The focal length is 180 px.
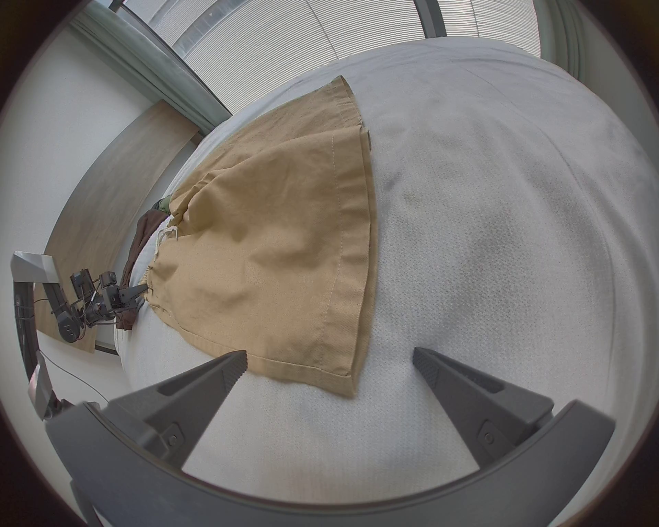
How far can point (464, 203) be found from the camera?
0.310 feet

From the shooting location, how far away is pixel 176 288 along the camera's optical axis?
191 millimetres

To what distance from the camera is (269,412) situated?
3.80 inches

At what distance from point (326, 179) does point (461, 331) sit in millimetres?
125

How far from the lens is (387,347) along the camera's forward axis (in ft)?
0.286

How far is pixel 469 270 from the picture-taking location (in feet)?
0.270

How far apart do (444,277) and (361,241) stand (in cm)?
5.6

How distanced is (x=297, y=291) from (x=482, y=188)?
5.78 inches

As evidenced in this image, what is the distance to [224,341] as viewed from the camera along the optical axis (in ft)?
0.460

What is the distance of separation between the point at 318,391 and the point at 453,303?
9.0cm

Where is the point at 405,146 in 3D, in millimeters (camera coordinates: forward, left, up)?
(132, -67, 103)

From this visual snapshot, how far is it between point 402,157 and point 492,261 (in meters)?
0.106

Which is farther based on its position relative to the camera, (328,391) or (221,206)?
(221,206)

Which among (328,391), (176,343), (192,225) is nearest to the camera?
(328,391)

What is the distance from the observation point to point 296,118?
0.744 feet

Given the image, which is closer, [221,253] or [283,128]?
[221,253]

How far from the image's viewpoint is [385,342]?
0.290 feet

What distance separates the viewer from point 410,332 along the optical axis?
3.35 inches

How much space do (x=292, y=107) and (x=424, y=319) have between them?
0.359m

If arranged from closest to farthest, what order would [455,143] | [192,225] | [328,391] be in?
[328,391] → [455,143] → [192,225]

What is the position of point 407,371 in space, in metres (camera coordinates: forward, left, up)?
(0.078, -0.040, -0.054)

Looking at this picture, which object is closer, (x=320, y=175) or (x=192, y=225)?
(x=320, y=175)

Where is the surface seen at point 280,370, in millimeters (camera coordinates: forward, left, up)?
(105, 32, -70)
